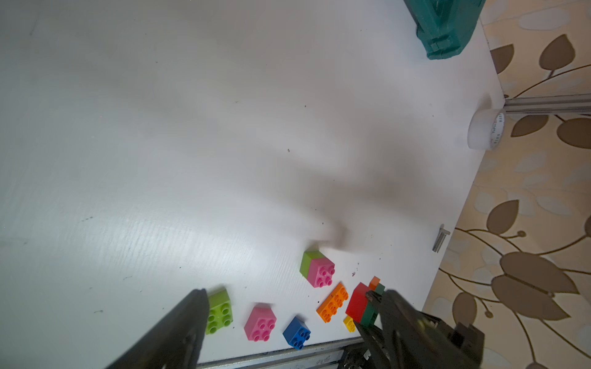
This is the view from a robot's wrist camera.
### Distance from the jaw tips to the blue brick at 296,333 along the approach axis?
around 0.124 meters

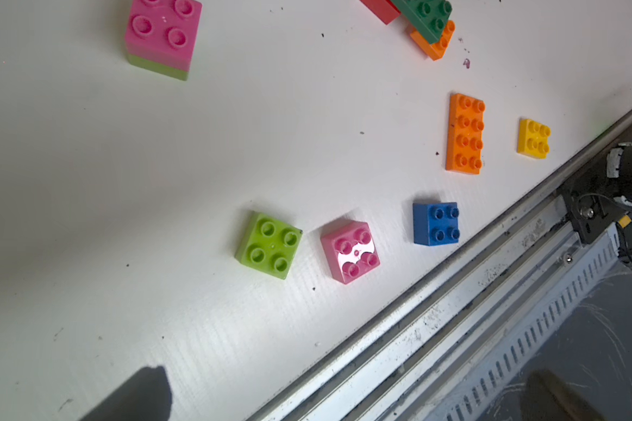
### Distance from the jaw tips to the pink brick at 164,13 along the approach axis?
around 0.142 meters

